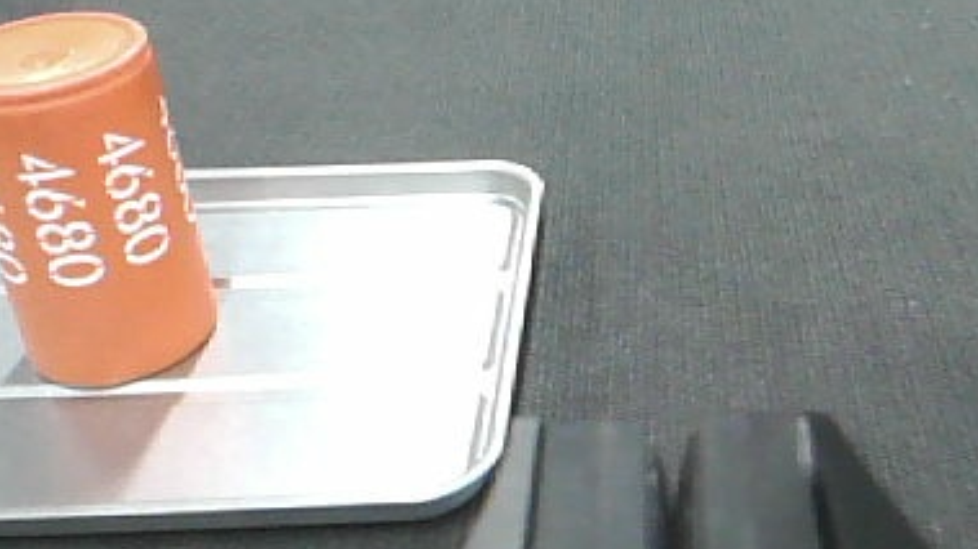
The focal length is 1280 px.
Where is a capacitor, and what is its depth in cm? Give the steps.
Position in the image: (76, 202)
Endpoints: (26, 18), (146, 375)
Size in pixels = sqrt((146 - 26)^2 + (375 - 18)^2) = 377 px
Real size ≈ 9.0 cm
Distance = focal length * real size / size in pixels = 1280 * 9.0 / 377 = 30.6 cm
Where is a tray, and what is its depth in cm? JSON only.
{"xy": [347, 382], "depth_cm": 31.2}
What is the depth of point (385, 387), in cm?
31.0
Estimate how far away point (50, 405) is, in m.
0.307
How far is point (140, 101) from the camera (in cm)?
29.3
